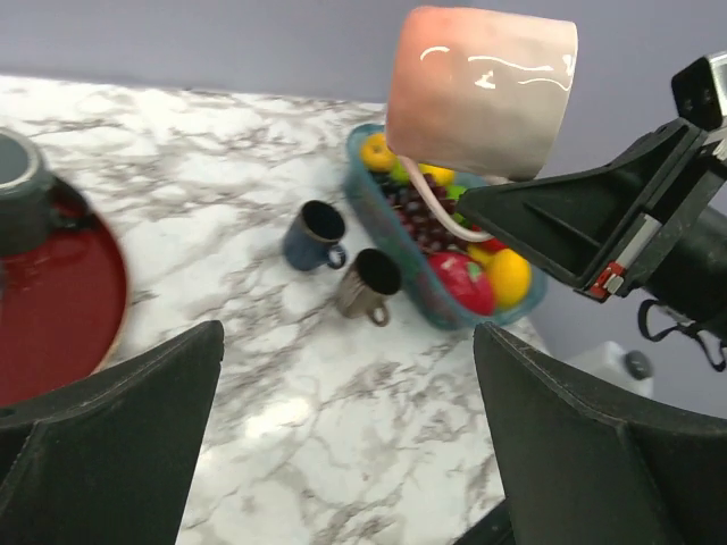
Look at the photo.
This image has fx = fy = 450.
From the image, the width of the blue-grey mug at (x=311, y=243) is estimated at 0.07m.
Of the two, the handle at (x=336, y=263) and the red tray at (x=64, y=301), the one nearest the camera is the red tray.
